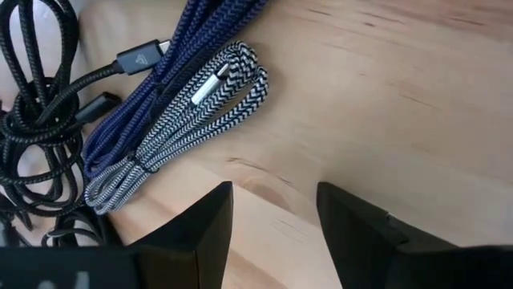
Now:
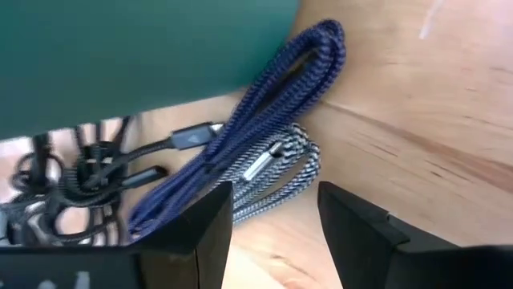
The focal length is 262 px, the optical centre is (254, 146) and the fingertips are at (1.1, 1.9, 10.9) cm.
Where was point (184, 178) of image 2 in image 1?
[136, 104]
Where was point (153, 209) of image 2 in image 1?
[108, 141]
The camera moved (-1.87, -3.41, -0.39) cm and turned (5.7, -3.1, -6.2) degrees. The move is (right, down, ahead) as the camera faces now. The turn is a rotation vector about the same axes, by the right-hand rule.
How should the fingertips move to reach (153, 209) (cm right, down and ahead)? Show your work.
In image 1: (108, 141)
Lens distortion: small
Without the rotation = (108, 141) rotated by (-5.7, 3.1, 6.2) degrees = (126, 152)
Disparity in y = 152 - 209 = -57 px
Pixels from centre = 152 - 146 = 6 px
Depth = (focal length * move down - pixels from centre * move ahead) / disparity = (262 * (-3.41) - 6 * (-0.39)) / (-57) = (-893.42 - (-2.34)) / (-57) = -891.08 / (-57) = 15.6 cm
Right of the camera = (x - centre x) * depth / focal length = (153 - 254) * 15.6 / 262 = -6.0 cm
Down from the camera = (y - centre y) * depth / focal length = (209 - 146) * 15.6 / 262 = 3.8 cm
Offset = (right, down, depth) - fingertips = (-6.0, 3.8, 15.6) - (1.1, 1.9, 10.9) = (-7.1, 1.9, 4.7) cm
Between the fingers? no
